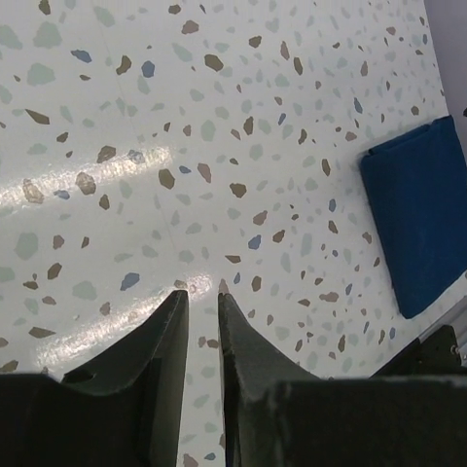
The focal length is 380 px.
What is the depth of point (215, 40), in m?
0.38
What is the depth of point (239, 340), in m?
0.09
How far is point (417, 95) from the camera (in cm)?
54.6
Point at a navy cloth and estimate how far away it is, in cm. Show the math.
Pixel: (414, 175)
Endpoints: (403, 134), (447, 288)
Apparent size = sqrt((447 - 403)^2 + (288 - 134)^2) = 160 px
Physical size: about 22.0 cm
Distance = focal length * physical size / apparent size = 380 * 22.0 / 160 = 52.2 cm
